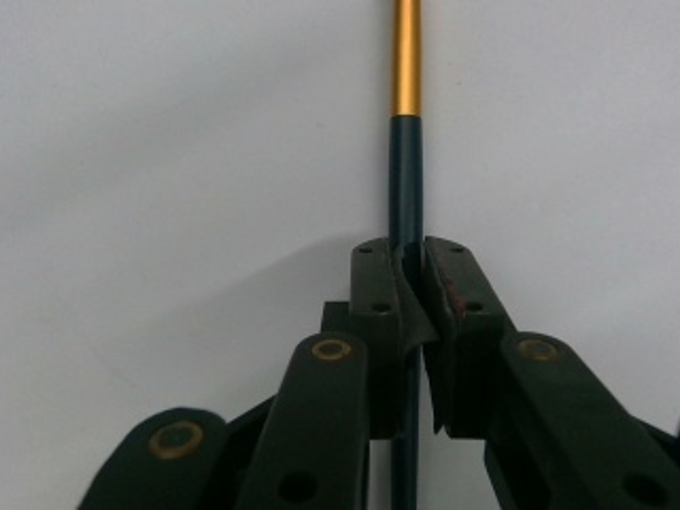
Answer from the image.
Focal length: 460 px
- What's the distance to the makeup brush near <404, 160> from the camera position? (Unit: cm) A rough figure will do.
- about 10 centimeters
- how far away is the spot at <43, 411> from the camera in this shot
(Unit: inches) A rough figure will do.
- about 5 inches
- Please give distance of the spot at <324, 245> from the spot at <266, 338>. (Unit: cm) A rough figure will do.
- about 3 centimeters
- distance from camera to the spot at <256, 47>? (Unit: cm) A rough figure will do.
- about 12 centimeters
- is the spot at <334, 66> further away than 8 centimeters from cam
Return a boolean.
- true
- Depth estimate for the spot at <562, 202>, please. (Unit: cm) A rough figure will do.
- about 11 centimeters
